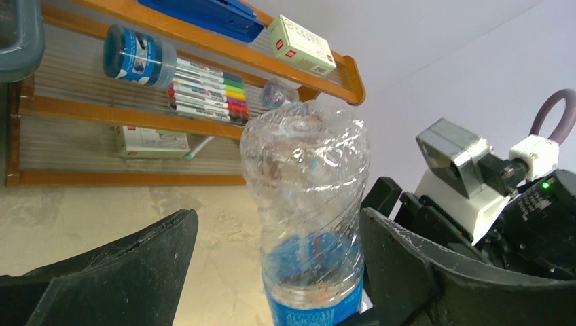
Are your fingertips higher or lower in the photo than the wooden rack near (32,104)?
lower

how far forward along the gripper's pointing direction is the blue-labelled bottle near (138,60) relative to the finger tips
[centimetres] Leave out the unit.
25.4

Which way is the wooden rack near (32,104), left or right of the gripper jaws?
left

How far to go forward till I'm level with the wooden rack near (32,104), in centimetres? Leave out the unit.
17.0

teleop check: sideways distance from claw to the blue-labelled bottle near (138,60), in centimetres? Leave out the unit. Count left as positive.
+18.2

